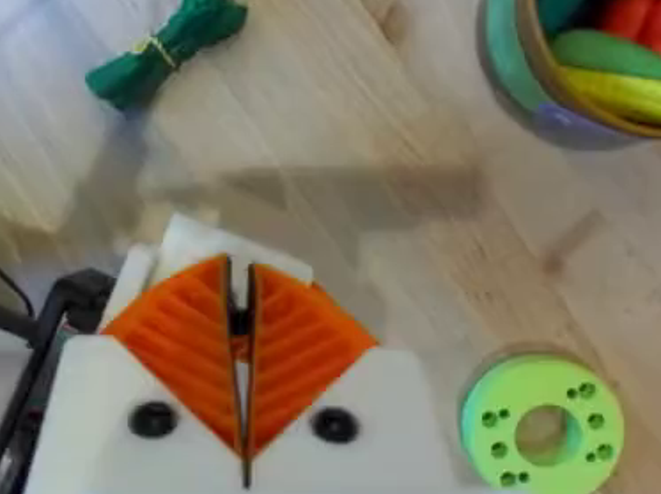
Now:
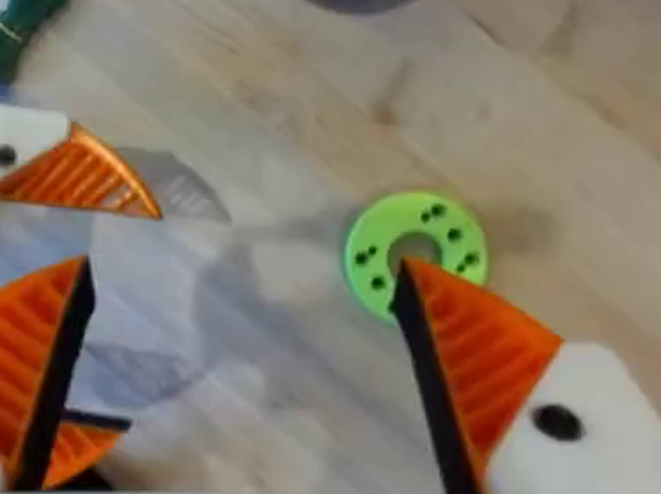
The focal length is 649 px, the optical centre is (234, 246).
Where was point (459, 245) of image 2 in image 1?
[598, 432]
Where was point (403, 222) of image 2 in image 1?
[546, 391]
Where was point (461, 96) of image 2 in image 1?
[641, 267]
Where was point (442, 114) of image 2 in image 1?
[614, 280]
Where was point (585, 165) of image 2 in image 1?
out of view
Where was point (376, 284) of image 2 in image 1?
[497, 449]
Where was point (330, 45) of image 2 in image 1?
[518, 171]
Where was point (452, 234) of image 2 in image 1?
[593, 419]
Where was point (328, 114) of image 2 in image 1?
[493, 246]
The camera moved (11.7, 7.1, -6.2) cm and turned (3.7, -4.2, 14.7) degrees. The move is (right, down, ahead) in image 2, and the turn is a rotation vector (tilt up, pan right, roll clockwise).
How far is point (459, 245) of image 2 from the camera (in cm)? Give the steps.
In image 1: (598, 432)
Lens distortion: small
With the camera's turn undone = (598, 432) rotated by (-3.7, 4.2, -14.7) degrees = (714, 376)
Shift in x = 714 - 459 = 255 px
Pixels from centre = 714 - 234 = 480 px
Depth = (focal length × move right - pixels from centre × move ahead) / shift = (649 × 11.7 - 480 × (-6.2)) / 255 = (7593.3 - (-2976)) / 255 = 10569.3 / 255 = 41.4 cm
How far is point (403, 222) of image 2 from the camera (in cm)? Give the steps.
In image 1: (546, 391)
Lens distortion: small
With the camera's turn undone = (546, 391) rotated by (-3.7, 4.2, -14.7) degrees = (645, 347)
Shift in x = 645 - 403 = 242 px
Pixels from centre = 645 - 234 = 411 px
Depth = (focal length × move right - pixels from centre × move ahead) / shift = (649 × 11.7 - 411 × (-6.2)) / 242 = (7593.3 - (-2548.2)) / 242 = 10141.5 / 242 = 41.9 cm
